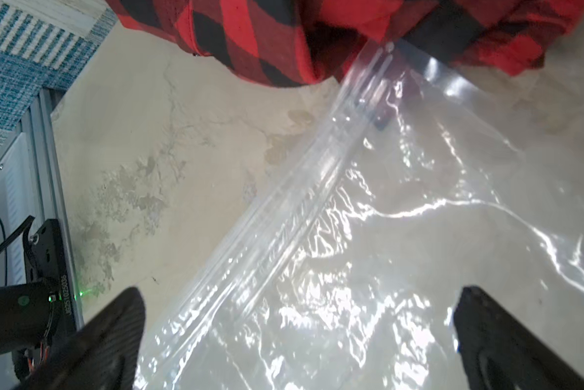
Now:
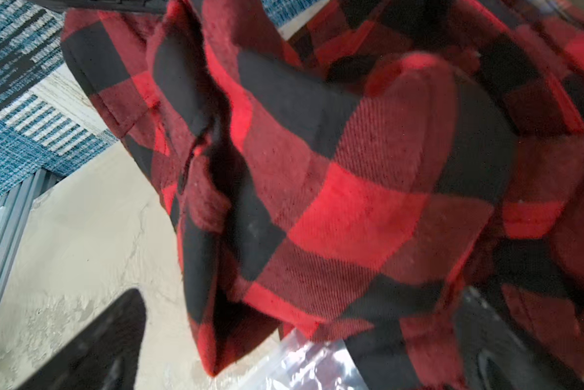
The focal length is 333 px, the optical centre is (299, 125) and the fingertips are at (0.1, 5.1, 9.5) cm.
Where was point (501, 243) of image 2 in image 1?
out of view
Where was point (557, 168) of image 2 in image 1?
out of view
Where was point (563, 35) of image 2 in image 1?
out of view
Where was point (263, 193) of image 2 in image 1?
out of view
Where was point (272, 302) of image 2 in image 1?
[348, 0]
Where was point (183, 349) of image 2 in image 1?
[252, 146]
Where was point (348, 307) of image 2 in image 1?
out of view
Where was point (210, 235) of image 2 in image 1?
out of view
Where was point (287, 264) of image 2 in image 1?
out of view
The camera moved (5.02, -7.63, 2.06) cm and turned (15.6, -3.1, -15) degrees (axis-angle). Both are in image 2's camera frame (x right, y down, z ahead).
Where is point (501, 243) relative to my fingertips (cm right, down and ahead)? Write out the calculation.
Match in image 1: out of view, so can't triangulate
Estimated depth ≈ 15.5 cm
Right of the camera ≈ 9.4 cm
Down from the camera ≈ 5.1 cm
Offset = (right, down, depth) - fingertips = (9.4, 5.1, 15.5) - (0.1, 5.1, 9.5) = (9.3, 0.0, 6.0) cm
Between the fingers? no
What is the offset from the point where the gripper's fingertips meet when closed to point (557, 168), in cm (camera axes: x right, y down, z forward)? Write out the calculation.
Match in image 1: out of view, so can't triangulate
Estimated depth ≈ 14.7 cm
Right of the camera = (x - centre x) * depth / focal length = (557 - 299) * 14.7 / 333 = 11.4 cm
Down from the camera = (y - centre y) * depth / focal length = (168 - 125) * 14.7 / 333 = 1.9 cm
Offset = (right, down, depth) - fingertips = (11.4, 1.9, 14.7) - (0.1, 5.1, 9.5) = (11.3, -3.2, 5.2) cm
Between the fingers? no
